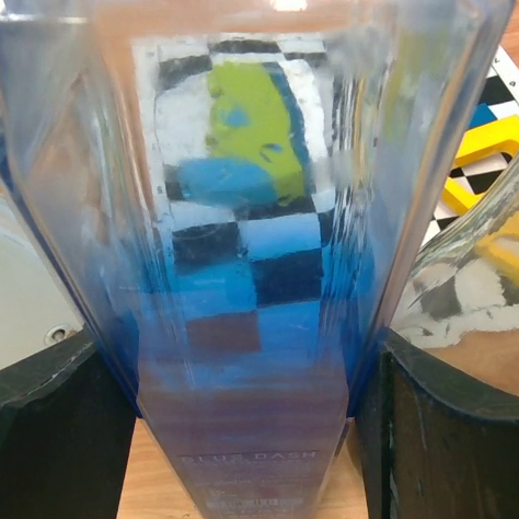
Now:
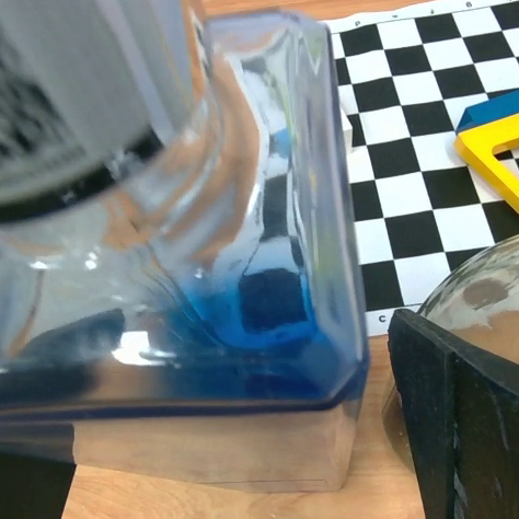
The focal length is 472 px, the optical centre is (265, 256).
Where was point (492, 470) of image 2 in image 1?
on the gripper
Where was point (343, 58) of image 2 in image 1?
hidden
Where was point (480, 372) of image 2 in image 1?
on the gripper
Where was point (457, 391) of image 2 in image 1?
on the gripper
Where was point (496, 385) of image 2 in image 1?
on the gripper
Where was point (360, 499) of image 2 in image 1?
out of view
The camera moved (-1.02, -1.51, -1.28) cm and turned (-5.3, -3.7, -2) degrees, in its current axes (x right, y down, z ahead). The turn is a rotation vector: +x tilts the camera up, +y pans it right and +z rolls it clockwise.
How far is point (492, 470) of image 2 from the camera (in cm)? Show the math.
Same point in image 1: it moves with the camera, so can't triangulate
Depth by eye ≈ 7.9 cm
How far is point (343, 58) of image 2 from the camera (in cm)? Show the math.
Same point in image 1: hidden, so can't triangulate
Depth by eye ≈ 45.0 cm
